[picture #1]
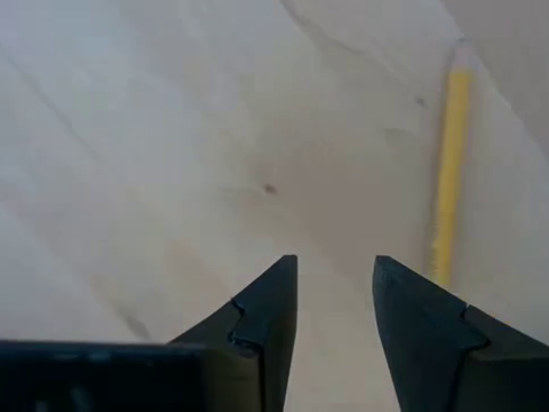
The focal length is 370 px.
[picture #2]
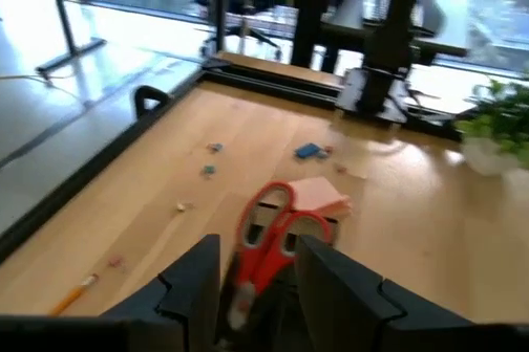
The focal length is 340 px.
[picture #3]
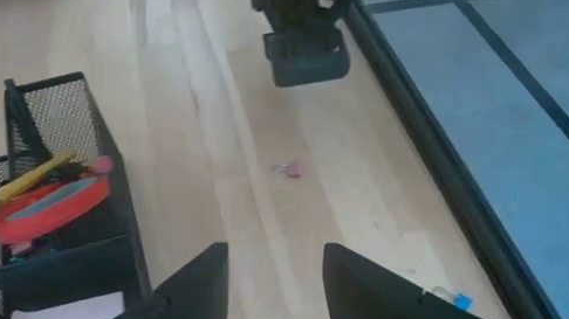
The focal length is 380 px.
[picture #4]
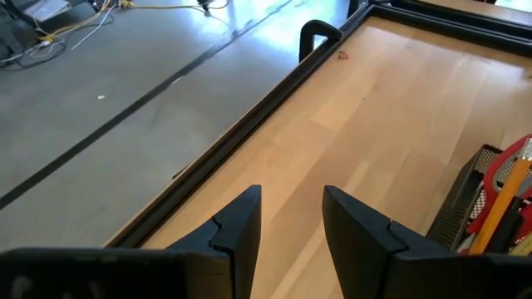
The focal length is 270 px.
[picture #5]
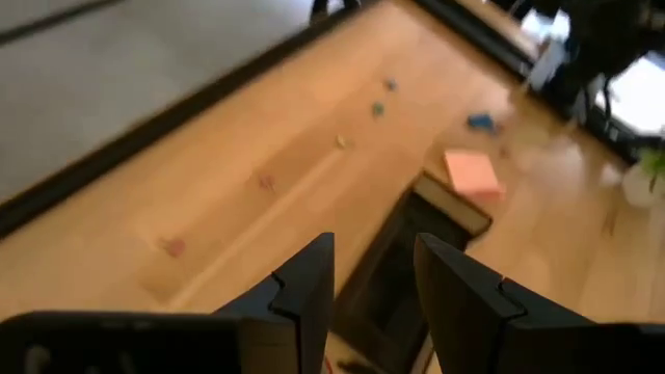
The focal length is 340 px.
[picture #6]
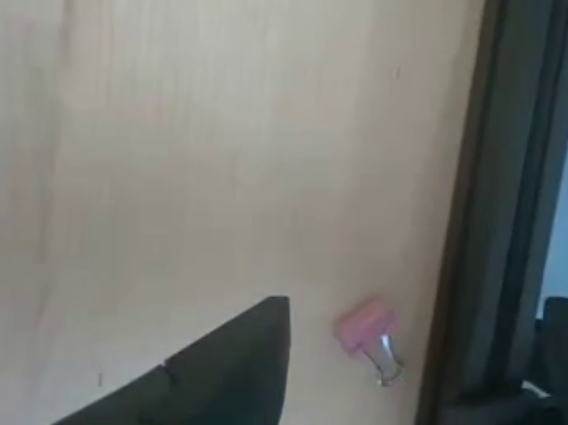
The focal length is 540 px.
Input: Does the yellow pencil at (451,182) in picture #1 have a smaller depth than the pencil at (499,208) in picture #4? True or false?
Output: True
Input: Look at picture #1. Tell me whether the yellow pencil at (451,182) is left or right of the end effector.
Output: Right
